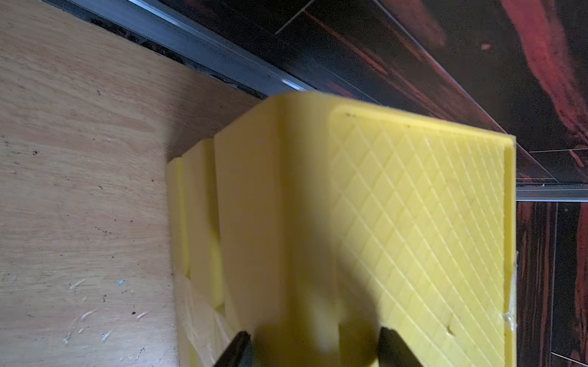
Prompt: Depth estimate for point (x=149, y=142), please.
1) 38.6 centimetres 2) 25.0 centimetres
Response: 2) 25.0 centimetres

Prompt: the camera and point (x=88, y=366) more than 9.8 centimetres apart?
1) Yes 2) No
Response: 1) Yes

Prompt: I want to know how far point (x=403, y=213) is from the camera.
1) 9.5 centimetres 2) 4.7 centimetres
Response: 1) 9.5 centimetres

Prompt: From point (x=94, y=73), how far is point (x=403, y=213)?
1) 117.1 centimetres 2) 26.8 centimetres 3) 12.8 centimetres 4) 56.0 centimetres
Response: 2) 26.8 centimetres

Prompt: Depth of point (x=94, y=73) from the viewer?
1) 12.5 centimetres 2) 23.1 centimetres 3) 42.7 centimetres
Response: 2) 23.1 centimetres

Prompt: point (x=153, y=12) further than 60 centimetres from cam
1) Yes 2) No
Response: 2) No

